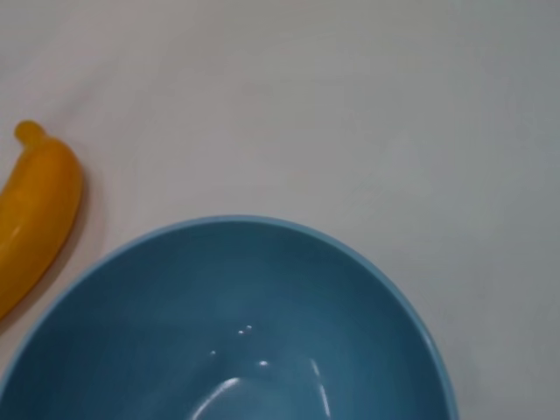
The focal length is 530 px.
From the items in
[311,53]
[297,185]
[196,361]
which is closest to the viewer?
[196,361]

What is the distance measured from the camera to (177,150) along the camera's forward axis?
1.029ft

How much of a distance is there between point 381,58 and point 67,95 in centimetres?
20.3

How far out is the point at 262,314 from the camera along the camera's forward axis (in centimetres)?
23.2

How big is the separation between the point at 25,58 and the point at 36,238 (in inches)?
6.74

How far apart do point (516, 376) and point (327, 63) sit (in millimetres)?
208

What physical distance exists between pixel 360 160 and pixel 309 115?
0.147 feet

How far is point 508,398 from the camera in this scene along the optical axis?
0.734ft

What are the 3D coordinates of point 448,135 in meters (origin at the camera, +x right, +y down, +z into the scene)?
(0.090, -0.042, 0.296)

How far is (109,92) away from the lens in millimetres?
344

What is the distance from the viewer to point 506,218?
0.266 meters

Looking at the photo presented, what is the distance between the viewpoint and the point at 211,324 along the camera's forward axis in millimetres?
231

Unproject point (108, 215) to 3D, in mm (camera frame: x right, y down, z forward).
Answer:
(-98, 2, 296)

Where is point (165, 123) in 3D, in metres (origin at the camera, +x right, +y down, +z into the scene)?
(-0.073, -0.054, 0.325)

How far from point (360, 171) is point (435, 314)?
8.7cm

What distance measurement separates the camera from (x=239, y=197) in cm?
29.1

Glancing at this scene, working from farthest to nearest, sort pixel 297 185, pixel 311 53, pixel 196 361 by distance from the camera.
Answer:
pixel 311 53 → pixel 297 185 → pixel 196 361

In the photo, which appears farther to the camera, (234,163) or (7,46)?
(7,46)

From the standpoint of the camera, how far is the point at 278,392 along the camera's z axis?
9.02 inches

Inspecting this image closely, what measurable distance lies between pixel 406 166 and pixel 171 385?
0.163 meters

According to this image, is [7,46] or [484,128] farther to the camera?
[7,46]

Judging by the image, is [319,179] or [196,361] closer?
[196,361]

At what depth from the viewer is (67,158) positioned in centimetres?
28.8
